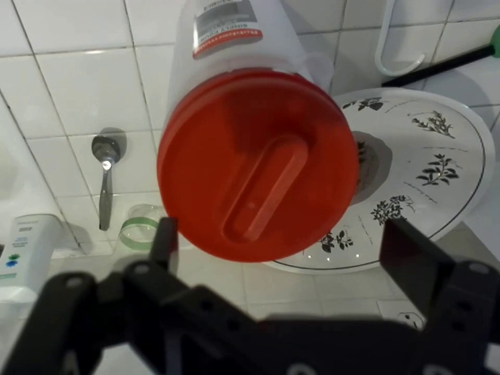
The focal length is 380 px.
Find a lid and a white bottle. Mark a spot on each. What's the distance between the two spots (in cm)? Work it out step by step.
Lid: at (258, 164), depth ≈ 20.4 cm
White bottle: at (14, 284), depth ≈ 51.1 cm
Gap across the image ≈ 31.9 cm
Depth gap = 51.1 − 20.4 = 30.7 cm
Straight-line distance = √(gap across the image² + depth gap²) = √(31.9² + 30.7²) = 44.3 cm
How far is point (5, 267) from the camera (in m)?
0.535
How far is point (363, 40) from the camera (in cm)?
41.4
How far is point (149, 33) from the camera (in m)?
0.407
